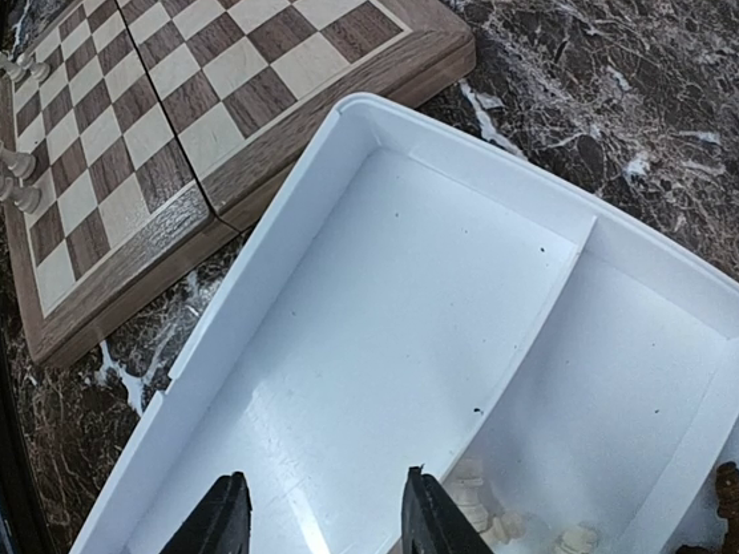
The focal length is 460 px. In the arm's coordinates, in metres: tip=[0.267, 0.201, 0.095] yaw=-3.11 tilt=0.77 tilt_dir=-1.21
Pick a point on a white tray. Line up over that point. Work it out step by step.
White tray: at (432, 303)
Going straight down, the gripper lands at: (389, 449)
Error right in the image ≈ 0.020 m
Error up in the image ≈ 0.057 m
Image right, in the arm's axes = (cos(yaw), sin(yaw)) = (cos(-3.11), sin(-3.11)) = (-1.000, -0.032)
Image up, in the arm's axes = (-sin(yaw), cos(yaw)) = (0.032, -1.000)
Move = error right · image right + error up · image up = 0.020 · (-1.000, -0.032) + 0.057 · (0.032, -1.000) = (-0.018, -0.058) m
Target = tip + move = (0.267, 0.201) + (-0.018, -0.058) = (0.249, 0.143) m
Length of the move = √((-0.018)² + (-0.058)²) = 0.061 m
Lined up already (within 0.02 m)? 0.061 ≥ 0.02, so no
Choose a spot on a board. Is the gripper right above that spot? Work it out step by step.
Board: at (201, 61)
Going straight down, the gripper lands at: (389, 449)
Error right in the image ≈ -0.087 m
Error up in the image ≈ 0.192 m
Image right, in the arm's axes = (cos(yaw), sin(yaw)) = (cos(-3.11), sin(-3.11)) = (-1.000, -0.032)
Image up, in the arm's axes = (-sin(yaw), cos(yaw)) = (0.032, -1.000)
Move = error right · image right + error up · image up = -0.087 · (-1.000, -0.032) + 0.192 · (0.032, -1.000) = (0.093, -0.189) m
Target = tip + move = (0.267, 0.201) + (0.093, -0.189) = (0.360, 0.012) m
Length of the move = √(0.093² + (-0.189)²) = 0.211 m
Lined up (within 0.02 m)? 0.211 ≥ 0.02, so no
